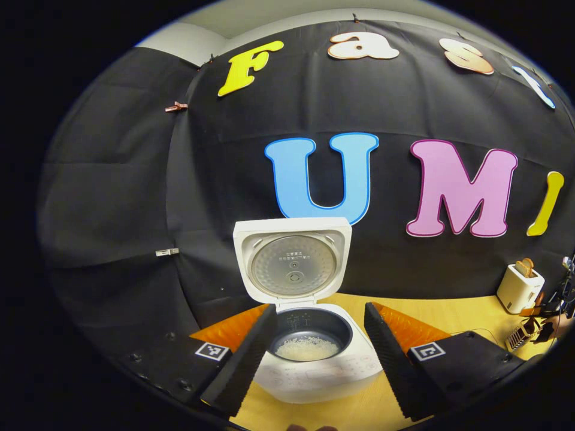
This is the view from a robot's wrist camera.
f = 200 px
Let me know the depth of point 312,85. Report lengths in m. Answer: That's 0.463 metres.
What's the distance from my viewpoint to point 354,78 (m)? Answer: It's 0.403 metres away.
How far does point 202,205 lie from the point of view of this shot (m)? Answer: I'd estimate 0.766 metres.
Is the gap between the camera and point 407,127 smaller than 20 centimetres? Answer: No
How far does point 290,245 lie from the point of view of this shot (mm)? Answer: 391 millimetres from the camera.
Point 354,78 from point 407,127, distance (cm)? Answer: The distance is about 23.6 centimetres.
